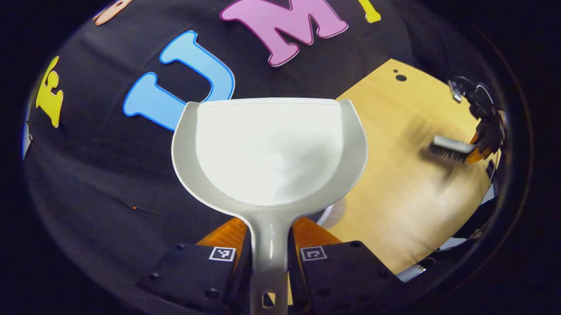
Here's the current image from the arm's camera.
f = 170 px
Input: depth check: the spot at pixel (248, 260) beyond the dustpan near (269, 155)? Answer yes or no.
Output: No.
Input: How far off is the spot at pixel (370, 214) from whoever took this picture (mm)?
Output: 289 mm.
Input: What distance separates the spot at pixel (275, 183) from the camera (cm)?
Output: 14.5 cm.
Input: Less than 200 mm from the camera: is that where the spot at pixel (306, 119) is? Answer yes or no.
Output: Yes.
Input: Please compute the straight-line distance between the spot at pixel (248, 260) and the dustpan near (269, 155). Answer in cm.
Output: 10.2 cm.
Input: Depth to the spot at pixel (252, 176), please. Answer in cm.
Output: 14.4 cm.
